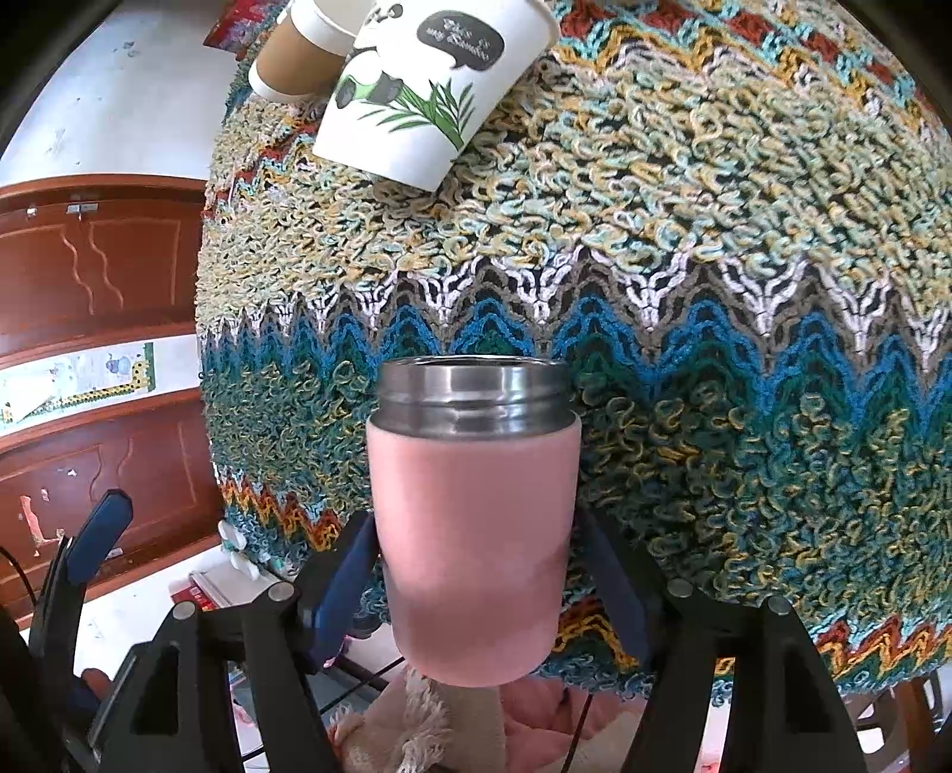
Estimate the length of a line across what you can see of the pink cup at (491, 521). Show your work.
Actual span ≈ 5.6 cm
Opposite edges: (376, 521), (572, 521)
Span in pixels = 572 - 376 = 196 px
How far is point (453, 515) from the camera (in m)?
0.087
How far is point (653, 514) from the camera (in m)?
0.155
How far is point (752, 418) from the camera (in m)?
0.126
